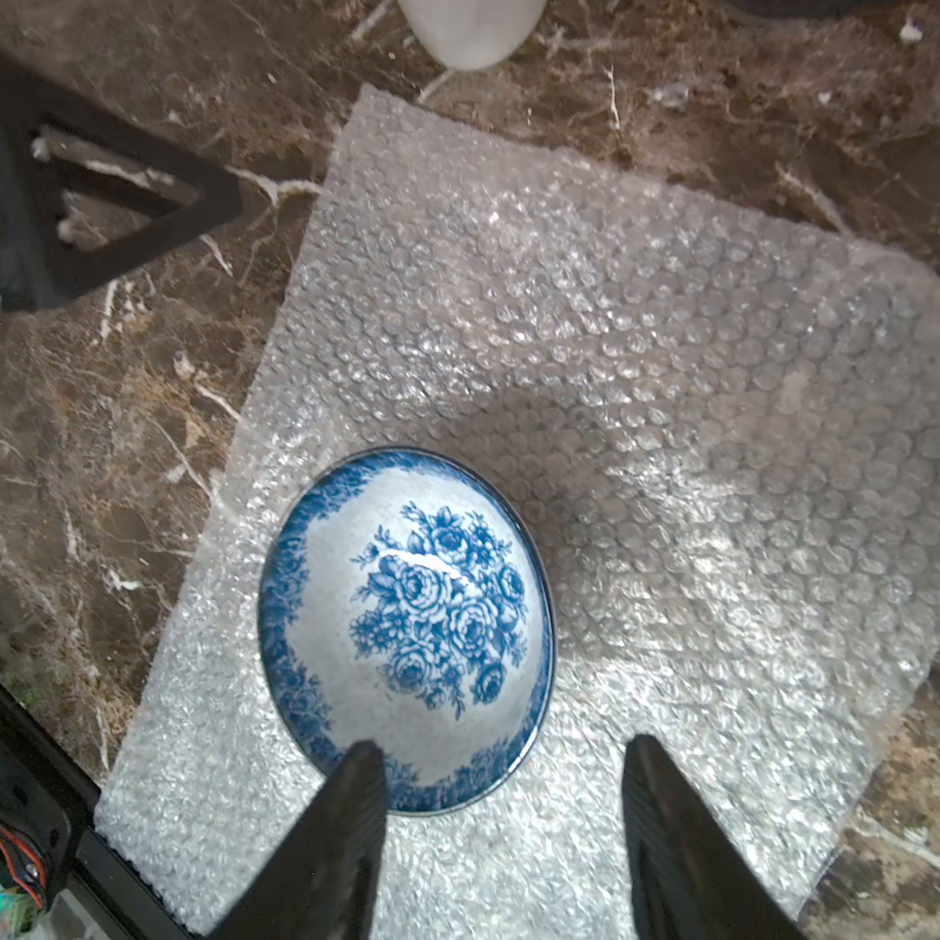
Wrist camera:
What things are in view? Floral bowl, bubble wrap, marbled surface, gripper fingers, black frame parts, wires, a partly visible white object
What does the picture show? A blue-and-white floral bowl sits on a sheet of bubble wrap over a brown marbled surface, with dark gripper fingers at the bottom edge.
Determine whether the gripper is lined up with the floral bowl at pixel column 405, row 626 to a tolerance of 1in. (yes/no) No.
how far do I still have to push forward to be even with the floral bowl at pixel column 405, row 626 Approximately 4.2in.
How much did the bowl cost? I can't tell the bowl's price from a photo.
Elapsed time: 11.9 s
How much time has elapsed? 11.9 s
